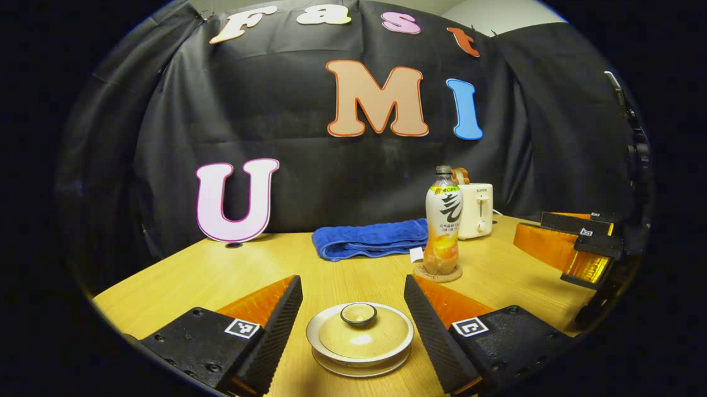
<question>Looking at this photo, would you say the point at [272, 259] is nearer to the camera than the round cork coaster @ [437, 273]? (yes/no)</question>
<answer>No.</answer>
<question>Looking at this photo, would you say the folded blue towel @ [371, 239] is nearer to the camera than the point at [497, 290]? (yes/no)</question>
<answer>No.</answer>
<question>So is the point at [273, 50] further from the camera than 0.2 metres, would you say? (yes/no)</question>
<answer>Yes.</answer>
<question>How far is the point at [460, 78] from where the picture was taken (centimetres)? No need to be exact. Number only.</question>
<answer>59</answer>
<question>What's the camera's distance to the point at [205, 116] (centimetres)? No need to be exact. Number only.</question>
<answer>52</answer>
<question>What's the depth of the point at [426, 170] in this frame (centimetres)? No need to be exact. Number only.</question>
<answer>64</answer>
